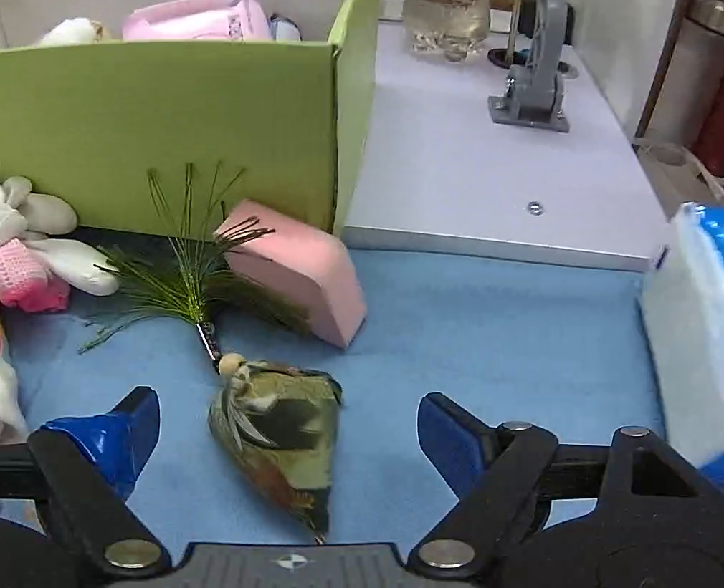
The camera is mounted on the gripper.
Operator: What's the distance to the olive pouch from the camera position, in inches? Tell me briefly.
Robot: Roughly 5.5 inches.
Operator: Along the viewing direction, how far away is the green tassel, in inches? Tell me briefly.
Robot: Close to 7.5 inches.
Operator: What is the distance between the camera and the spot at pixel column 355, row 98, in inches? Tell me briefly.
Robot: It's about 7.7 inches away.
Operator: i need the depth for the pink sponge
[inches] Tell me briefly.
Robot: 6.7 inches, roughly.
